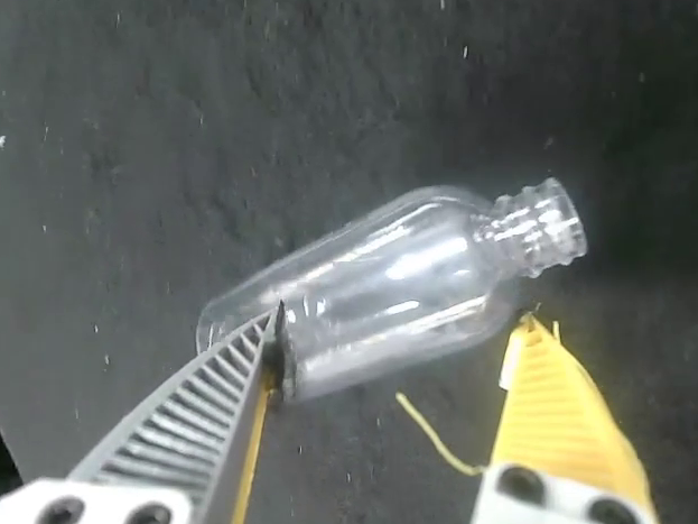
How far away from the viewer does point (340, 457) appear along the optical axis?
0.812 feet

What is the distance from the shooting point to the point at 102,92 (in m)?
0.288

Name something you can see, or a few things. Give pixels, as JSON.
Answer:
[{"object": "bottle", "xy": [396, 278]}]

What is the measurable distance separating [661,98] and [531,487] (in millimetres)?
102

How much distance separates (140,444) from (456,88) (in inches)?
5.12

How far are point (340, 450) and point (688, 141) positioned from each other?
0.192m

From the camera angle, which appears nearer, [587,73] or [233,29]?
[587,73]

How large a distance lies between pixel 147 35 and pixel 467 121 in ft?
0.576

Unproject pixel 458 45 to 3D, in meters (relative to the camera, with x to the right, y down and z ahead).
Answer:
(0.033, -0.065, 0.153)

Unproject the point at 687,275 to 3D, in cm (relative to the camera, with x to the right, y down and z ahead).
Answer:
(8.9, 0.4, 13.3)

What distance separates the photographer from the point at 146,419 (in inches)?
3.69

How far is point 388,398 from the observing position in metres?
0.216

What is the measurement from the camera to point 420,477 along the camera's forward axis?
0.713 feet

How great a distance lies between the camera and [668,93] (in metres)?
0.124

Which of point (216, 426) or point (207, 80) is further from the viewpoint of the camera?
point (207, 80)

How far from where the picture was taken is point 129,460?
0.282 ft

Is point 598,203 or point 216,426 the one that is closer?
point 216,426

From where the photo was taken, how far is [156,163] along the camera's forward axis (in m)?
0.274
